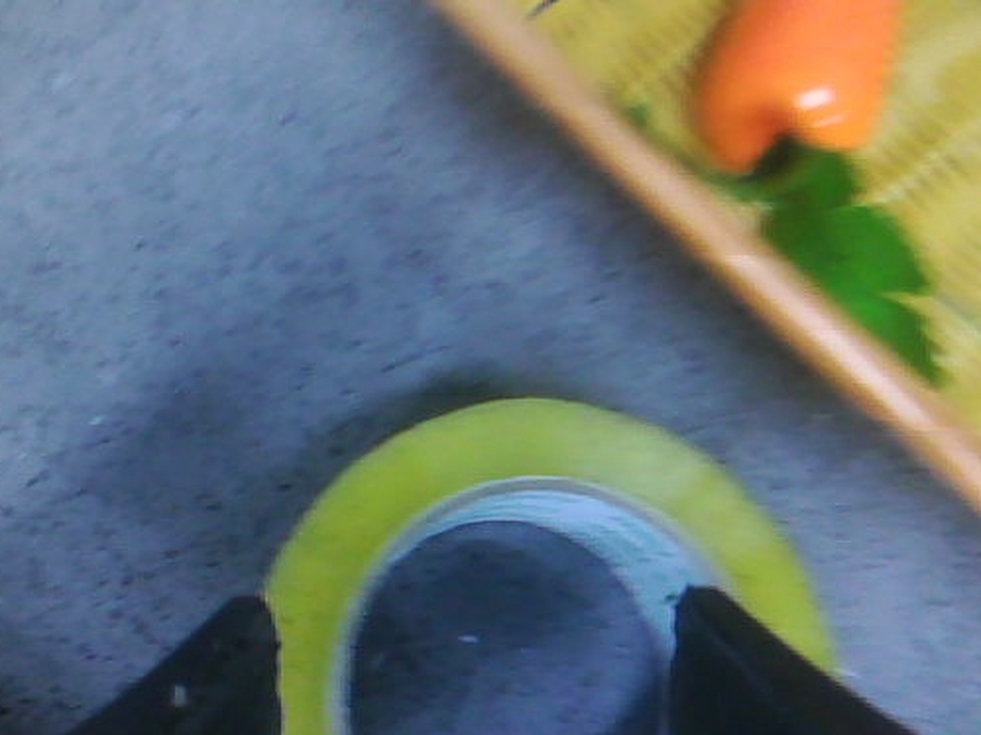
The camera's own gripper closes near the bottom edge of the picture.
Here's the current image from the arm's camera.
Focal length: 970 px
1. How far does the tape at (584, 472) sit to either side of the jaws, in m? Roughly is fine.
0.02 metres right.
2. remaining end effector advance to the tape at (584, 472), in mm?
69 millimetres.
